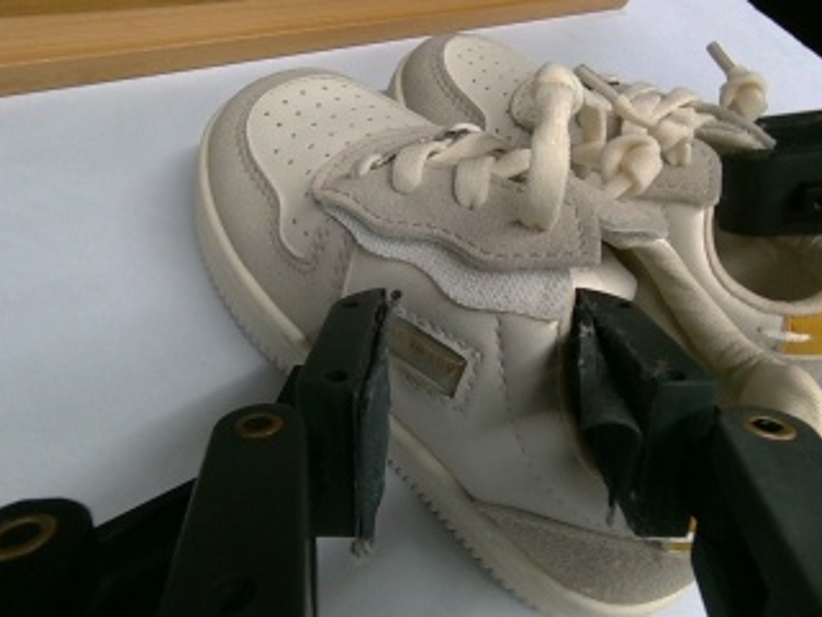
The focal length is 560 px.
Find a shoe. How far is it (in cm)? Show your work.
Position in the image: (360, 199)
Endpoints: (394, 409), (602, 193)
Span in pixels = sqrt((602 - 394)^2 + (409 - 193)^2) = 300 px
Actual span ≈ 5.4 cm
Distance = focal length * actual span / span in pixels = 560 * 5.4 / 300 = 10.1 cm
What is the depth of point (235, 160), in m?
0.122
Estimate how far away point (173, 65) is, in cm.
18.0
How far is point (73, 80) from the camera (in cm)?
16.4
